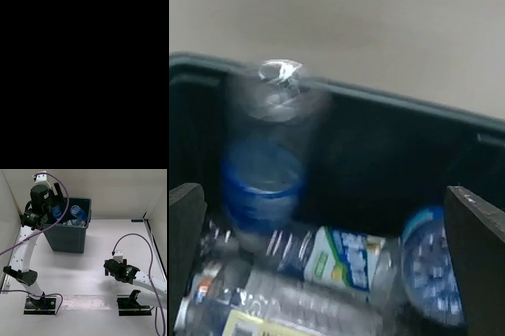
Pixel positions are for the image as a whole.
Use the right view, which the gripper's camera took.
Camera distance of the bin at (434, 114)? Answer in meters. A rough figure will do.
0.36
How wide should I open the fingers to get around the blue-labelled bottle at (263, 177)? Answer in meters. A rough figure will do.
0.07
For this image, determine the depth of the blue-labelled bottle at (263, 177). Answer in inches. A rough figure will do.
15
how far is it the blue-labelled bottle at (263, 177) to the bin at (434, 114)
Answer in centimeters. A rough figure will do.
16
